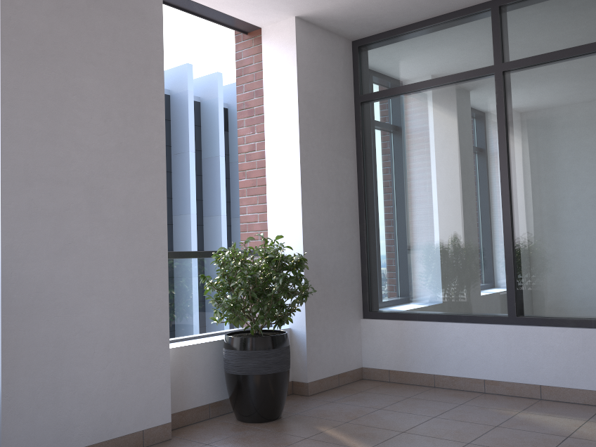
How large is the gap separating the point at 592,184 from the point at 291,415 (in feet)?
8.33

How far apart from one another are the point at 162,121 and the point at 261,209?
4.77ft

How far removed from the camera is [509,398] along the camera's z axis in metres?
4.41

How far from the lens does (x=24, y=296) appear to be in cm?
300

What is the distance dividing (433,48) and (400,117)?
598 mm

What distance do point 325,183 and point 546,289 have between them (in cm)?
181

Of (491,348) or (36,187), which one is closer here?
(36,187)

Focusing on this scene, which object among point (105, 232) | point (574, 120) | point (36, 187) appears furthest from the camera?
point (574, 120)

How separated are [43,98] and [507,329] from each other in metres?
3.39

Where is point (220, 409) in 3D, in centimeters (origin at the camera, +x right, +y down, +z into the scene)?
(-52, 124, 416)

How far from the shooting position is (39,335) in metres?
3.04

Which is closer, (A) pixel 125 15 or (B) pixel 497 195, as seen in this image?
(A) pixel 125 15

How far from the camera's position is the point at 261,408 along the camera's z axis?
3912 millimetres

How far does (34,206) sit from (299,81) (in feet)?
7.91

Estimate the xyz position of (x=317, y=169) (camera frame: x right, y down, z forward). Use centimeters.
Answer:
(15, -42, 492)

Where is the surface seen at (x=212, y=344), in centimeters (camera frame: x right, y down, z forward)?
(-57, 80, 414)

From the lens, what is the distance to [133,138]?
3.56 m

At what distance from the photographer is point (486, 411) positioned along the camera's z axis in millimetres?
4060

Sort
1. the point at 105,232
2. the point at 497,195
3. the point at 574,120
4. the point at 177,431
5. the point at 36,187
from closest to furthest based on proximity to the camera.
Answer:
the point at 36,187
the point at 105,232
the point at 177,431
the point at 574,120
the point at 497,195

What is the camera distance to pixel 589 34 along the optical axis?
4.24m

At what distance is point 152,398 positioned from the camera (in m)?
3.55

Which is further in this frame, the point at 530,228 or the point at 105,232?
the point at 530,228

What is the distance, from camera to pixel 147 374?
3.53 meters
